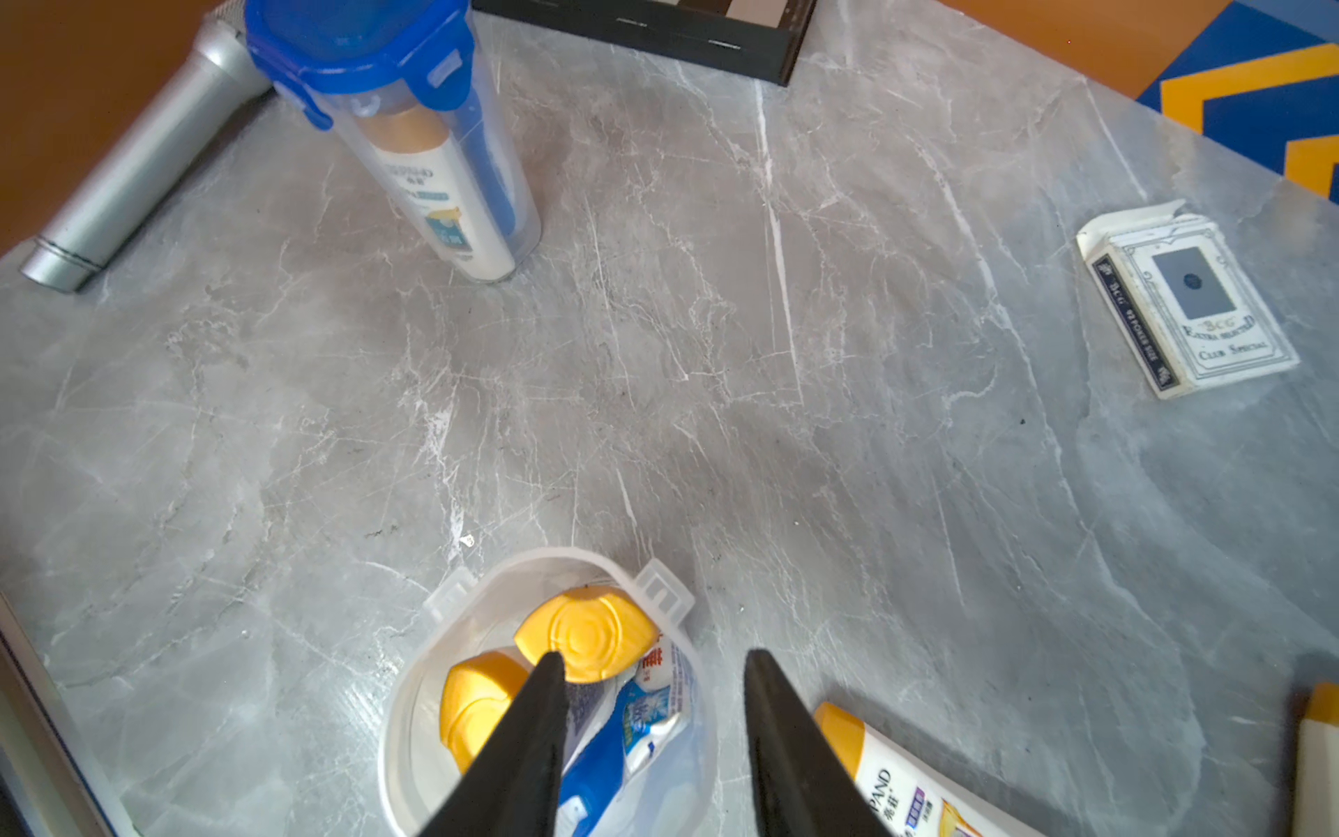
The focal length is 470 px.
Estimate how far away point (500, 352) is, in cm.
29.6
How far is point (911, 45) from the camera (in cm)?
35.5
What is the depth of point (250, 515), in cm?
27.3
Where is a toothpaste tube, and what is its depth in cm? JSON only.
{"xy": [648, 719], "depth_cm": 15.2}
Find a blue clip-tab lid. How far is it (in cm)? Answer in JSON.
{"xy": [337, 47], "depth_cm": 17.5}
